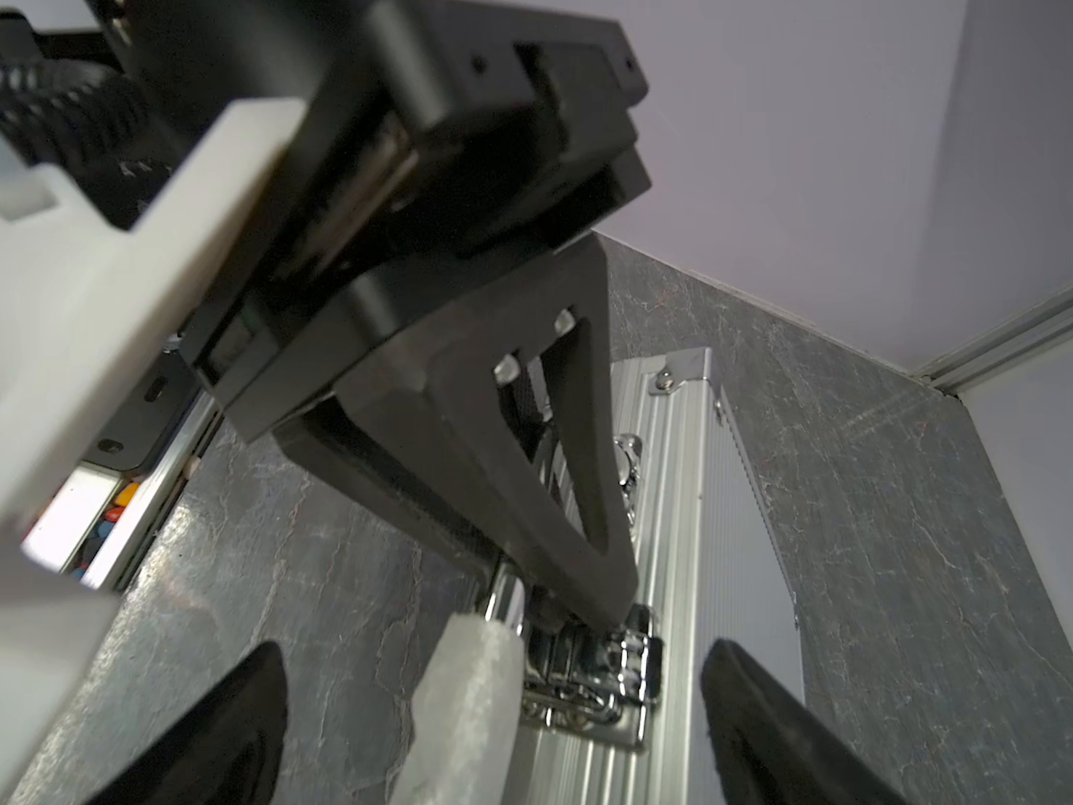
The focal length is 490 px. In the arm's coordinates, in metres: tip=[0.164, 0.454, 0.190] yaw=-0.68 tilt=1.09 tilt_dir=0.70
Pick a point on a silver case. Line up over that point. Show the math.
Silver case: at (610, 793)
Going straight down, the gripper lands at: (492, 674)
Gap right in the picture ~ 0.029 m
Gap up in the picture ~ -0.017 m
Picture right, in the arm's axes = (cos(yaw), sin(yaw)) = (cos(-0.68), sin(-0.68)) = (0.778, -0.629)
Picture up, in the arm's axes = (-sin(yaw), cos(yaw)) = (0.629, 0.778)
Move = gap right * picture right + gap up * picture up = 0.029 * (0.778, -0.629) + (-0.017) * (0.629, 0.778) = (0.012, -0.031) m
Goal = tip + move = (0.164, 0.454) + (0.012, -0.031) = (0.176, 0.423) m
Distance to move = sqrt(0.012**2 + (-0.031)**2) = 0.033 m
Already lined up (within 0.02 m)? 0.033 >= 0.02, so no
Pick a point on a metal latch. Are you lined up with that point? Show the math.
Metal latch: at (591, 693)
Going straight down, the gripper lands at: (492, 674)
Gap right in the picture ~ 0.026 m
Gap up in the picture ~ -0.001 m
Picture right, in the arm's axes = (cos(yaw), sin(yaw)) = (cos(-0.68), sin(-0.68)) = (0.778, -0.629)
Picture up, in the arm's axes = (-sin(yaw), cos(yaw)) = (0.629, 0.778)
Move = gap right * picture right + gap up * picture up = 0.026 * (0.778, -0.629) + (-0.001) * (0.629, 0.778) = (0.020, -0.017) m
Goal = tip + move = (0.164, 0.454) + (0.020, -0.017) = (0.184, 0.437) m
Distance to move = sqrt(0.020**2 + (-0.017)**2) = 0.026 m
Lined up (within 0.02 m)? 0.026 >= 0.02, so no
